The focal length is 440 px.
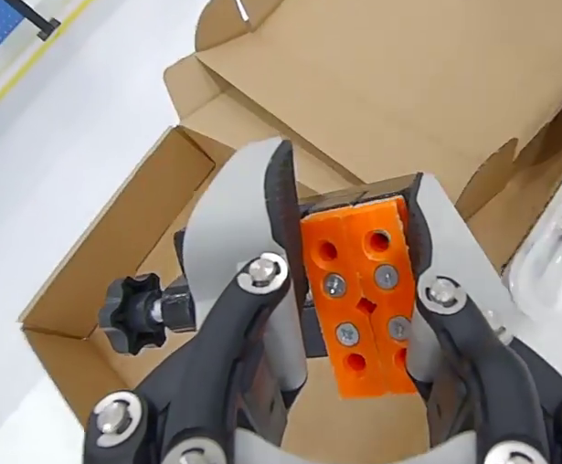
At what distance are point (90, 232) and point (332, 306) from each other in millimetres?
317

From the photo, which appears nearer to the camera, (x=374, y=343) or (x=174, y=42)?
(x=374, y=343)

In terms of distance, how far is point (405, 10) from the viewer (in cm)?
34.0

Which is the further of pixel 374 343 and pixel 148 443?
pixel 374 343

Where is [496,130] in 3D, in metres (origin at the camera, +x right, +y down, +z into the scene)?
(0.142, -0.066, 0.267)

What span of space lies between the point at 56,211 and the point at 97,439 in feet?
5.878

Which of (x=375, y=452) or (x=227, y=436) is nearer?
(x=227, y=436)

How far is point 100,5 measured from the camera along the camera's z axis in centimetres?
221.1

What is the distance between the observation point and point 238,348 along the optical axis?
8.6 centimetres

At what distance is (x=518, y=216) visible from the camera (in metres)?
0.241

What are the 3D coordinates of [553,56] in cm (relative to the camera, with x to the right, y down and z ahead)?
(18.4, -11.8, 26.1)

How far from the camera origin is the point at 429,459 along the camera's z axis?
66 millimetres

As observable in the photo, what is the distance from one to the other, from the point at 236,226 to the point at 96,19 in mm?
2463

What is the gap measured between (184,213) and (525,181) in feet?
1.010

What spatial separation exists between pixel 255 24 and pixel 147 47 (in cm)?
163.4

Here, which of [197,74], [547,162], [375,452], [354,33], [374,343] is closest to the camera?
[374,343]

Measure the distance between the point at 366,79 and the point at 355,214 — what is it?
0.253 metres

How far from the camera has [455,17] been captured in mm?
312

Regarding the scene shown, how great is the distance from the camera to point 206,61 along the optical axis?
15.95 inches

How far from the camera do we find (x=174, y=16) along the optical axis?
185.9 centimetres

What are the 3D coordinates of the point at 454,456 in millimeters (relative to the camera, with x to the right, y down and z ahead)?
(26, 34, 66)

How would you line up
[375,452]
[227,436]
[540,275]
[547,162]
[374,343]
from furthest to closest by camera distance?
1. [375,452]
2. [547,162]
3. [540,275]
4. [374,343]
5. [227,436]

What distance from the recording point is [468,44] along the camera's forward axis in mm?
298
